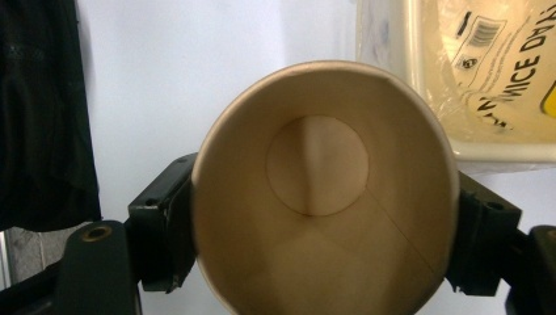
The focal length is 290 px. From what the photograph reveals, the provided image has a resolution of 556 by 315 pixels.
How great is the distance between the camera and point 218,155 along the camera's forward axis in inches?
2.93

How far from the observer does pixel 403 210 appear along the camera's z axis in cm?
9.0

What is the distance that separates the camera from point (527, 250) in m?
0.06

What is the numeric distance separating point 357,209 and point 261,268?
58 millimetres

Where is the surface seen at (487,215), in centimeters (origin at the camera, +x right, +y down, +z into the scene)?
(4.7, 1.3, 6.4)

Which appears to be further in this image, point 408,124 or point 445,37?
point 445,37

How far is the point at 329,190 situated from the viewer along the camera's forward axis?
14.4cm

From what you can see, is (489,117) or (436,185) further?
(489,117)

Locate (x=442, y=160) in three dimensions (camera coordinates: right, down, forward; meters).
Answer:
(0.039, 0.001, 0.067)

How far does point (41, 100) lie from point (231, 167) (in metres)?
0.26

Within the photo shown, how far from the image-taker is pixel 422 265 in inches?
3.01

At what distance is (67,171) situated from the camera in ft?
0.94

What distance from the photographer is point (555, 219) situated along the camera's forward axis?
27.0cm

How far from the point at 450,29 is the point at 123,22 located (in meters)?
0.30

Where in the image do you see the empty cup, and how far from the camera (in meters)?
(321, 190), 0.145 meters

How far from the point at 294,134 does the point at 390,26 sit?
0.07 metres

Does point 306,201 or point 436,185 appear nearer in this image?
point 436,185

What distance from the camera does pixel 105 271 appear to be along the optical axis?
0.05 meters
